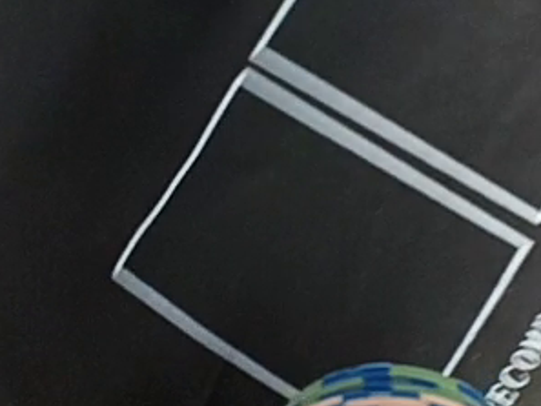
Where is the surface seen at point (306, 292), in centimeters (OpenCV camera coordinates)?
(1.0, 2.5, 17.0)

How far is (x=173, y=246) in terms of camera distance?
181 millimetres

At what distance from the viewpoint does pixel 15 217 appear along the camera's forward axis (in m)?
0.196

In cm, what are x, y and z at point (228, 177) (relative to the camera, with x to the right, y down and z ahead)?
(-1.2, -0.7, 17.8)

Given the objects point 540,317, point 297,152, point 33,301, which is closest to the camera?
point 540,317

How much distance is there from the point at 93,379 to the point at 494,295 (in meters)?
0.125

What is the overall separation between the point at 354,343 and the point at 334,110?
6.5 centimetres

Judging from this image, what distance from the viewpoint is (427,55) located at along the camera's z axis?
0.536 ft

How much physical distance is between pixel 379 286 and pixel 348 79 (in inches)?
2.31

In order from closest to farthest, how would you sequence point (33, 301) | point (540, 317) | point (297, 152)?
point (540, 317), point (297, 152), point (33, 301)

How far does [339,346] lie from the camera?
16.7 centimetres

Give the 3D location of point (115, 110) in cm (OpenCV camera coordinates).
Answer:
(-4.9, -2.8, 18.9)

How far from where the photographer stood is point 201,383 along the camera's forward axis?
0.178 metres

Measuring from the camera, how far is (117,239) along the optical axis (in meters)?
0.186

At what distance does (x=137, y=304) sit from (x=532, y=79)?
0.133m

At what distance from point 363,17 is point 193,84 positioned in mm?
54

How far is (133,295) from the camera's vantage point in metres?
0.184

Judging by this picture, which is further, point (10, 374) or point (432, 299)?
point (10, 374)

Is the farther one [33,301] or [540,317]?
[33,301]

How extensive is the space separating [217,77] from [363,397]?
4.95 inches

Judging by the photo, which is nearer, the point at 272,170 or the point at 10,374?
the point at 272,170

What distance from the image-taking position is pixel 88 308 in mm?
188

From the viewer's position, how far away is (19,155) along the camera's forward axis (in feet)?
0.648
